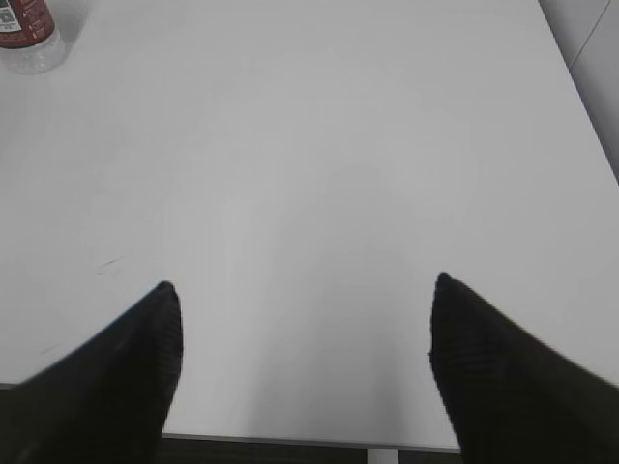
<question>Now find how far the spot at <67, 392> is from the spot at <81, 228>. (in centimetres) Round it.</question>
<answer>35 cm</answer>
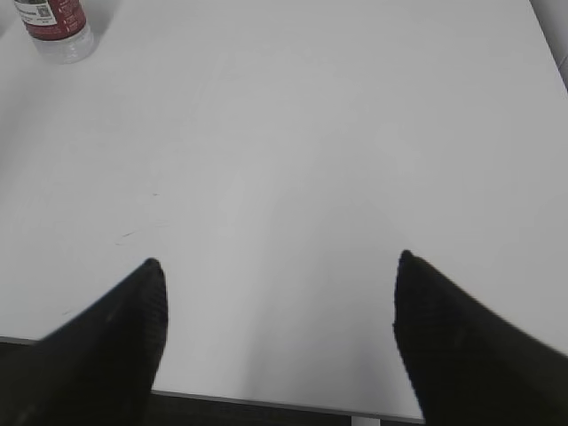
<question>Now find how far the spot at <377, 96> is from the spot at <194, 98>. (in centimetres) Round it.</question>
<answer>20 cm</answer>
